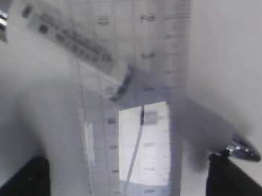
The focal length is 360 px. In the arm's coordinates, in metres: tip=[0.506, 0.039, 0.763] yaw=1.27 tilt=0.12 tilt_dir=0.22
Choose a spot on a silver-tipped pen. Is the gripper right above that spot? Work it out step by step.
Silver-tipped pen: pixel (62, 34)
Spot straight below the gripper: (127, 180)
Offset right in the image: about -0.017 m
Offset up in the image: about 0.054 m
Image right, in the arm's axes = (cos(yaw), sin(yaw)) = (cos(1.27), sin(1.27)) = (0.296, 0.955)
Image up, in the arm's axes = (-sin(yaw), cos(yaw)) = (-0.955, 0.296)
Move = offset right * image right + offset up * image up = -0.017 * (0.296, 0.955) + 0.054 * (-0.955, 0.296) = (-0.057, 0.000) m
Target = tip + move = (0.506, 0.039) + (-0.057, 0.000) = (0.449, 0.039) m
Distance to move = sqrt((-0.057)^2 + 0.000^2) = 0.057 m
Lined up (within 0.02 m)? 0.057 >= 0.02, so no
